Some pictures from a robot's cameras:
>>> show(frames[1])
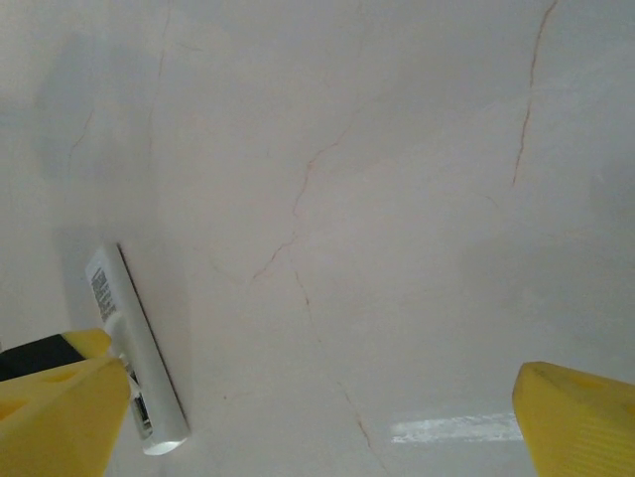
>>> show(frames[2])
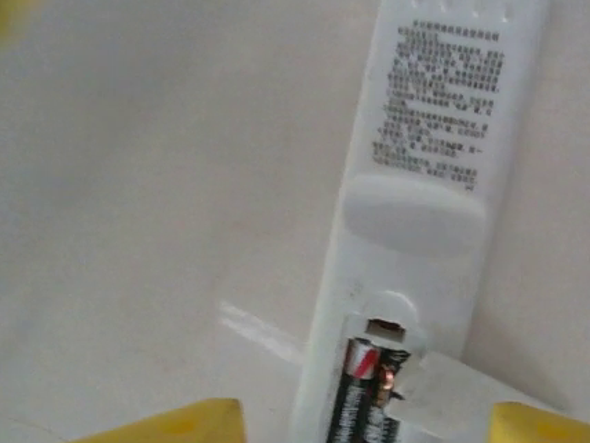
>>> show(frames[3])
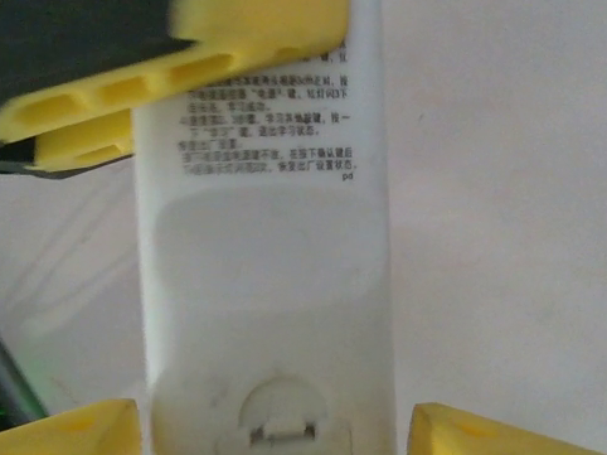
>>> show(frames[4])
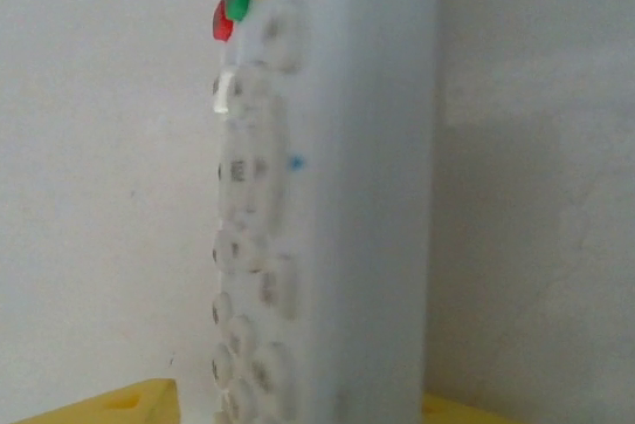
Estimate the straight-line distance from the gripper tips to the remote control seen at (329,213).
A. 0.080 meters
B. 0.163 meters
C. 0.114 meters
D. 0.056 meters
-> D
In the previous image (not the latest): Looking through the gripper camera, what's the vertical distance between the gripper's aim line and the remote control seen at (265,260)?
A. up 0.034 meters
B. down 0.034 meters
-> A
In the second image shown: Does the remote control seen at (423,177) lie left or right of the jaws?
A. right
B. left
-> A
